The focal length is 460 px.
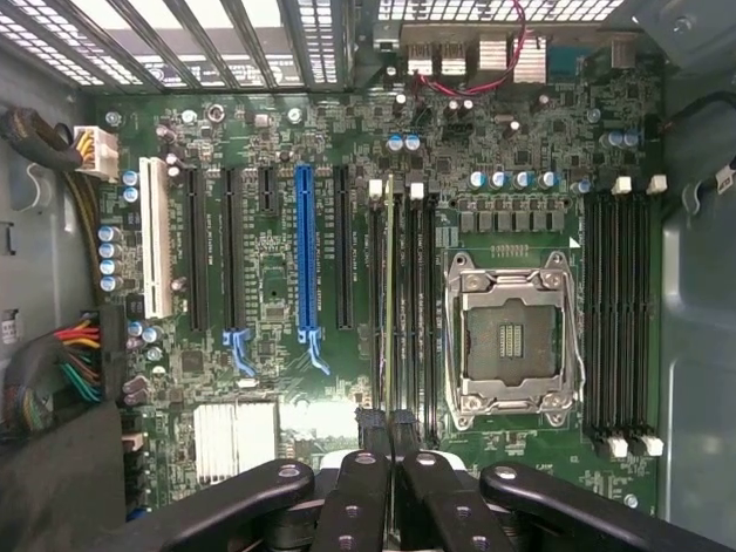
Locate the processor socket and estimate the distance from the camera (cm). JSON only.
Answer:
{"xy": [509, 338], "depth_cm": 26.5}

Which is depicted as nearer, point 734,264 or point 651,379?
point 734,264

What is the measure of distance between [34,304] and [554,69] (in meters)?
0.29

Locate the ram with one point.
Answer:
[390, 300]

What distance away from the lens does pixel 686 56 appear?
211mm

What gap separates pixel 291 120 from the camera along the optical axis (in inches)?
10.14

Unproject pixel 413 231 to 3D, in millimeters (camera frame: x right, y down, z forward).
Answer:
(25, -25, 261)

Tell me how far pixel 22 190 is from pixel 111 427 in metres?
0.12

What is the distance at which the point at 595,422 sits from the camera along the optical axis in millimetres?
267

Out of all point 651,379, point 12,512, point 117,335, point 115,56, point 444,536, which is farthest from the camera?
point 651,379

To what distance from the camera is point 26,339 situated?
207 mm

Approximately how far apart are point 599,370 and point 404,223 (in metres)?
0.14

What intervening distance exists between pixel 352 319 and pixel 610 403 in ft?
0.52

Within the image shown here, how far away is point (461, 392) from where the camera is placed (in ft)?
0.86

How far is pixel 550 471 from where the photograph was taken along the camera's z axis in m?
0.27

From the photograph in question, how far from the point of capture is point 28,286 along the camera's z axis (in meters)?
0.21

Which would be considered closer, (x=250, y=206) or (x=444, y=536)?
(x=444, y=536)

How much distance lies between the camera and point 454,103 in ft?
0.83

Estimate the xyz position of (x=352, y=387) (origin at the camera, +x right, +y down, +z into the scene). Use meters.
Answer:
(-0.009, 0.064, 0.265)
